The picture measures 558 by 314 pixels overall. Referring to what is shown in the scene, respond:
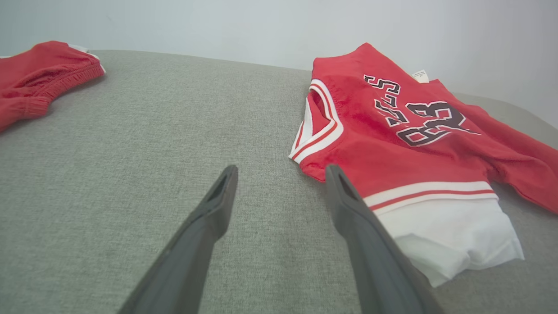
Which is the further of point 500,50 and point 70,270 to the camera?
point 500,50

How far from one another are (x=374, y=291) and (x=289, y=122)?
0.21 meters

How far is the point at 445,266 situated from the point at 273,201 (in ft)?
0.41

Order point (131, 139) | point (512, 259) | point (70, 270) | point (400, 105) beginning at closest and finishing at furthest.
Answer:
point (70, 270) → point (512, 259) → point (131, 139) → point (400, 105)

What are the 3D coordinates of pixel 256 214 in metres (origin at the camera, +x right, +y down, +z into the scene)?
(-0.017, 0.045, 0.168)

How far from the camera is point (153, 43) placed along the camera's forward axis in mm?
556

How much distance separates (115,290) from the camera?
0.12 meters

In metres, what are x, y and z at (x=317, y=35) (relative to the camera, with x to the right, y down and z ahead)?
(0.101, -0.314, 0.568)

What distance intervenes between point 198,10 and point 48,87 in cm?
40.6

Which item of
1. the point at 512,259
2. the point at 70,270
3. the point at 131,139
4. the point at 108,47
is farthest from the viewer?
the point at 108,47

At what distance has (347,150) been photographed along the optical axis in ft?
0.66

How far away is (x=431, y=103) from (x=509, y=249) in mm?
221

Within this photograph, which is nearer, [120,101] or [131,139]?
[131,139]

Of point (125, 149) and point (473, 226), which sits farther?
point (125, 149)

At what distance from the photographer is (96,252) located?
0.448ft

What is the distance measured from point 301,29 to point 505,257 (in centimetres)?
58.2

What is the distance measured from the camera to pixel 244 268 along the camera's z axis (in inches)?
5.66

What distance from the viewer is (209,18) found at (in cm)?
53.4

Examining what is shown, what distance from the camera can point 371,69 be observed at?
32.6 cm

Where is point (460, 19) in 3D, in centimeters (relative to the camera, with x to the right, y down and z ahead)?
(47.3, -36.1, 54.9)

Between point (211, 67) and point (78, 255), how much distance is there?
12.38 inches

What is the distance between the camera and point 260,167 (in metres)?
0.20

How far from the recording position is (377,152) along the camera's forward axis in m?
0.21
